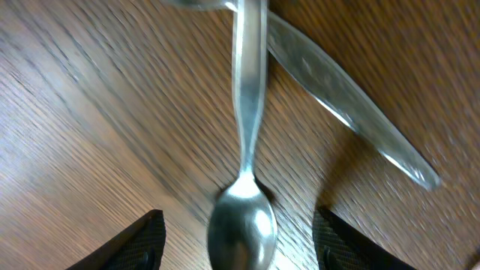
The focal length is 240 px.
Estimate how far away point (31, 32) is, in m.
0.086
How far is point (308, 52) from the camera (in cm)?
7.4
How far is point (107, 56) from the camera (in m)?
0.085
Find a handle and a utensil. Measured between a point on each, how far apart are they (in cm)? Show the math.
Handle: pixel (250, 15), depth ≈ 7.2 cm
Utensil: pixel (313, 70), depth ≈ 7.6 cm
Gap across the image ≈ 2.5 cm
Depth gap = 7.6 − 7.2 = 0.4 cm
Distance = √(gap across the image² + depth gap²) = √(2.5² + 0.4²) = 2.5 cm
